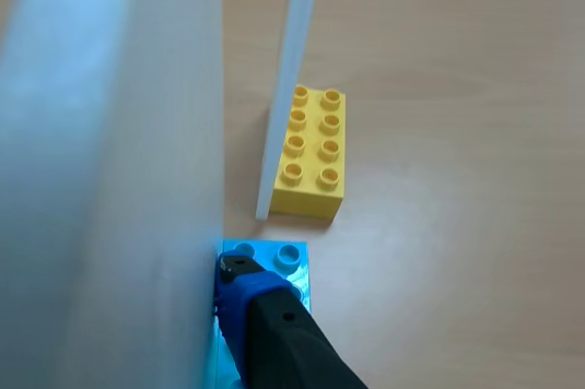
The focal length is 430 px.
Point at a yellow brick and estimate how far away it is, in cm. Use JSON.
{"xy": [308, 186], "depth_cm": 19.2}
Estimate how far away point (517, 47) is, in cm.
28.1
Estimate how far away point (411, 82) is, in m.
0.262
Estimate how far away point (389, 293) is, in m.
0.200
